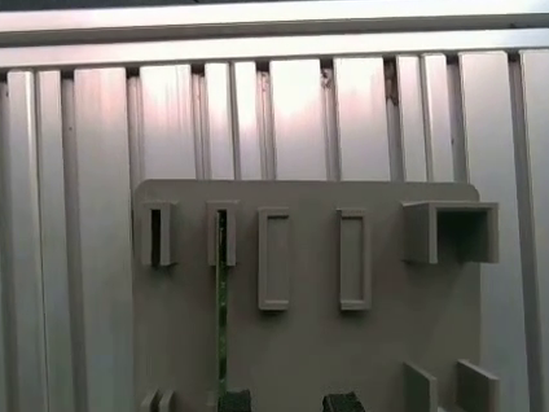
Operator: In this picture, how far from the camera is point (336, 303)?
Robot: about 30.4 centimeters
Operator: How far is point (469, 145) from me, looking through this camera?
Robot: about 32.3 centimeters
Operator: Depth reading at point (180, 90)?
Robot: about 31.3 centimeters
